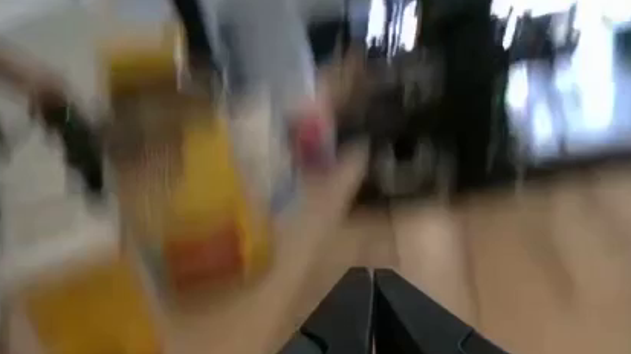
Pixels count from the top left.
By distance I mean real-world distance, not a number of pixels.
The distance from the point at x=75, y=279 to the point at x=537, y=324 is 36.0 cm.
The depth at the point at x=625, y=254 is 47.3 cm.
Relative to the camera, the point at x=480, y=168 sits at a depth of 74.3 cm.
